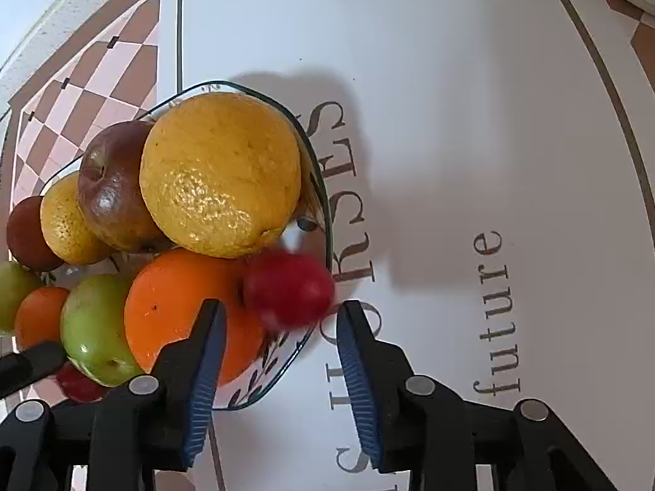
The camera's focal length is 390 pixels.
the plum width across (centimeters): 3.2
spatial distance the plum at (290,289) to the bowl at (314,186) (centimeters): 4.0
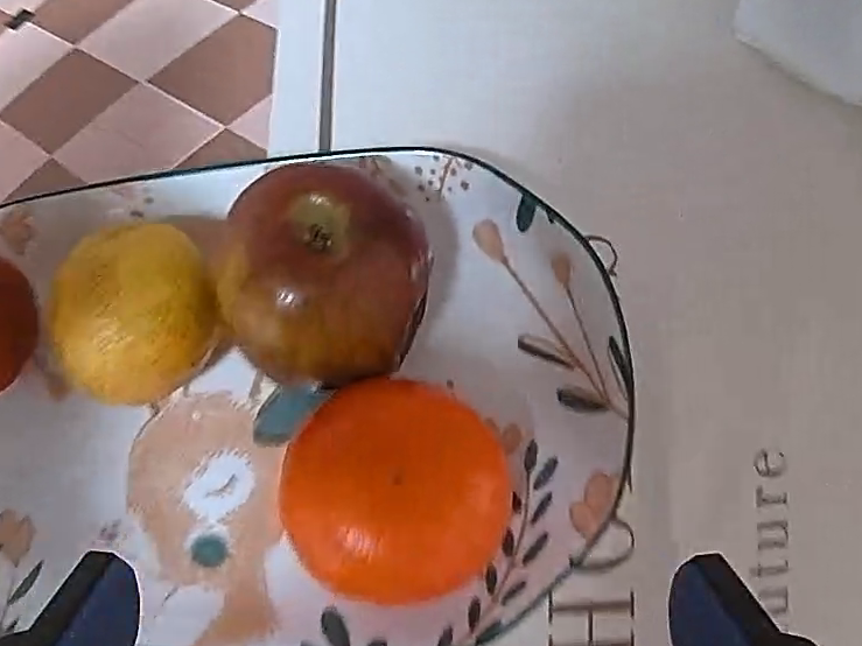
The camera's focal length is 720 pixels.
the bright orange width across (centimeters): 6.2
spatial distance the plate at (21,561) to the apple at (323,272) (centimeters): 15.9
